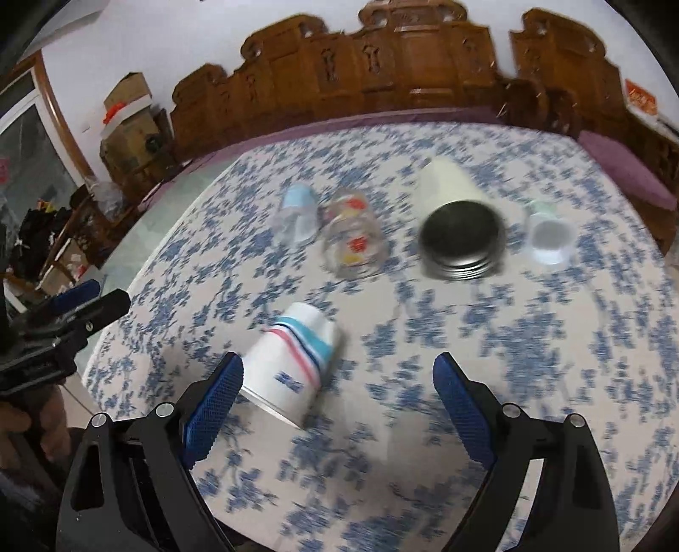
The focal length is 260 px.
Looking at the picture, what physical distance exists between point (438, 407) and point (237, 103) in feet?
5.728

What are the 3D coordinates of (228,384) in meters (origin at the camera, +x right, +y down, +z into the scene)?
(-0.046, 0.041, 0.097)

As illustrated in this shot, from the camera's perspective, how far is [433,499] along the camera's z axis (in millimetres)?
132

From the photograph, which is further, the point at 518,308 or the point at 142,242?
the point at 142,242

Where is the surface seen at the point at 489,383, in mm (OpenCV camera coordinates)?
(123, 79, 176)

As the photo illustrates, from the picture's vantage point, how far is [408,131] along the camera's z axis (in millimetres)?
528

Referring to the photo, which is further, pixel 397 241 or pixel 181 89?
pixel 181 89

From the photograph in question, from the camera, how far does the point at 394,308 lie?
247 mm

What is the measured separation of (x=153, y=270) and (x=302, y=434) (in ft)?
1.457

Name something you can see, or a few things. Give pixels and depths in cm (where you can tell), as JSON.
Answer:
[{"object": "white paper cup", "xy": [293, 361], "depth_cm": 17.9}, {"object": "cream steel tumbler", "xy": [458, 221], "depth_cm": 23.9}, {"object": "small white cup", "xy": [548, 238], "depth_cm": 20.1}, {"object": "printed glass", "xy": [352, 238]}, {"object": "clear plastic cup", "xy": [297, 215]}, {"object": "floral tablecloth", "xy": [531, 340], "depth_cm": 18.4}]

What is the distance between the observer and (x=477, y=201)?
183 millimetres

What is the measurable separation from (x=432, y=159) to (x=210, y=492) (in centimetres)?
57.1

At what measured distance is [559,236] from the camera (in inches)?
7.54

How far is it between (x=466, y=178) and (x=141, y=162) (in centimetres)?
205.5

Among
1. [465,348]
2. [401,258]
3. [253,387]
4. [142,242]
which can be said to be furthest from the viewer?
[142,242]

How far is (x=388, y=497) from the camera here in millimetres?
142

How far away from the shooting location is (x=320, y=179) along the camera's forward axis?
457 mm

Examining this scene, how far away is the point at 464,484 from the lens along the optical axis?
13.2 centimetres
